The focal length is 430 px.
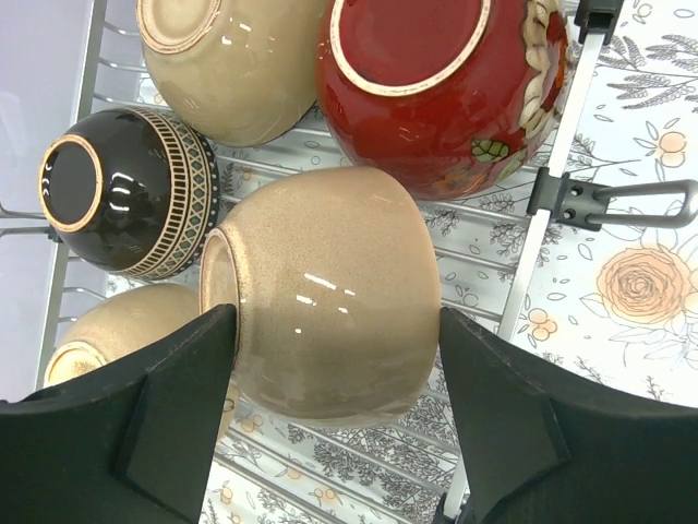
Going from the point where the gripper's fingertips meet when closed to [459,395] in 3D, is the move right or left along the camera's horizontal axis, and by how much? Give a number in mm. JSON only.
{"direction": "right", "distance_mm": 36}

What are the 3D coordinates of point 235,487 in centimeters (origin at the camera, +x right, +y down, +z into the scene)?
(-8.0, 16.8, 32.2)

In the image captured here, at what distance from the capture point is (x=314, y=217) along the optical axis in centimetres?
14.1

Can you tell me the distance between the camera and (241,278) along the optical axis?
0.459 ft

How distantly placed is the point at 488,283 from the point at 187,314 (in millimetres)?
172

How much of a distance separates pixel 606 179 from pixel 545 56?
0.097m

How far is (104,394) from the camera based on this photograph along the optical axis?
0.072 meters

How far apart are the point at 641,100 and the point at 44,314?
39.2cm

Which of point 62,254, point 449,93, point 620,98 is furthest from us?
point 62,254

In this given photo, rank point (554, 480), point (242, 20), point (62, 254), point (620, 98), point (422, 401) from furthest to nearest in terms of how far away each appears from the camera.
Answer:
1. point (62, 254)
2. point (422, 401)
3. point (620, 98)
4. point (242, 20)
5. point (554, 480)

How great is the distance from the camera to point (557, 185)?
0.547 feet

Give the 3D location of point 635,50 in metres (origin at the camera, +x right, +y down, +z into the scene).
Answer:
(0.148, -0.108, 0.212)

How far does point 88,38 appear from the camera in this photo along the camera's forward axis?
27.6cm

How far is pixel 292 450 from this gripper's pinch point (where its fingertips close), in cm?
19.0

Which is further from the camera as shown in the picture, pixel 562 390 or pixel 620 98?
pixel 620 98

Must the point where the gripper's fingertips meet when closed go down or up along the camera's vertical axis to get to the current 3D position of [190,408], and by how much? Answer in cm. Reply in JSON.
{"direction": "down", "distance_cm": 1.7}

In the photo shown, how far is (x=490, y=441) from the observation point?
0.326ft

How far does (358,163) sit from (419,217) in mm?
59

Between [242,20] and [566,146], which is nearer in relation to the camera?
[566,146]

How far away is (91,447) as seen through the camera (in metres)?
0.064

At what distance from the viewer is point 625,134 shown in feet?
0.704

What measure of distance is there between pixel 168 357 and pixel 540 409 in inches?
3.03

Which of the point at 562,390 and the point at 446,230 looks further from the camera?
the point at 446,230

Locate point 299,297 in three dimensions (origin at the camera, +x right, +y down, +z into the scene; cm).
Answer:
(-1.3, 1.0, 13.4)

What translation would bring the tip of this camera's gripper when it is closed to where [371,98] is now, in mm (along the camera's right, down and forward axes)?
(13, -80, 9)

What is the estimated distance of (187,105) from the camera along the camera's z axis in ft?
0.730

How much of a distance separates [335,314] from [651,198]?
0.182 m
